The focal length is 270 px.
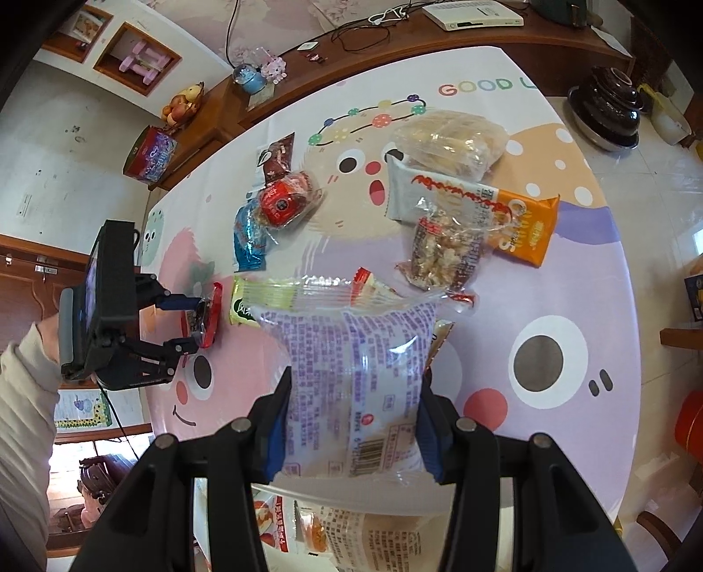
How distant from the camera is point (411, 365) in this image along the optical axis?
0.101 m

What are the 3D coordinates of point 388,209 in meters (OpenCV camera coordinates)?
(0.029, -0.076, 0.207)

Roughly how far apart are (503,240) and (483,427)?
5.02 inches

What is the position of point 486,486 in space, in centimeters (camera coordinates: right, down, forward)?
(3.3, 4.6, 4.9)

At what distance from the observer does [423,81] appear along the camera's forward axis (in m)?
0.206

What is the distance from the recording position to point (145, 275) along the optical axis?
0.235m

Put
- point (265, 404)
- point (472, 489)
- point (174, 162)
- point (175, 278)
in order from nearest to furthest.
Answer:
point (472, 489) → point (265, 404) → point (175, 278) → point (174, 162)

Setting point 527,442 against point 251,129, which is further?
point 251,129

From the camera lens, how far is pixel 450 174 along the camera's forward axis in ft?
0.480

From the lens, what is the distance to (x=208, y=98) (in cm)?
77.4

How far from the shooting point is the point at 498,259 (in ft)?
0.559

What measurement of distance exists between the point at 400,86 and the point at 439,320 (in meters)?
0.245

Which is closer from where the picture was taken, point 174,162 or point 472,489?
point 472,489

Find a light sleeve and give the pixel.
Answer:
(22, 422)

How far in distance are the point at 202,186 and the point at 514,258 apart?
0.404 metres

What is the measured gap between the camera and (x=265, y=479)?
6.3 centimetres

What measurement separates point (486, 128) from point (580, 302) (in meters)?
0.138

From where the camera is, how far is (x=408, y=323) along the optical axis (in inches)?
4.31
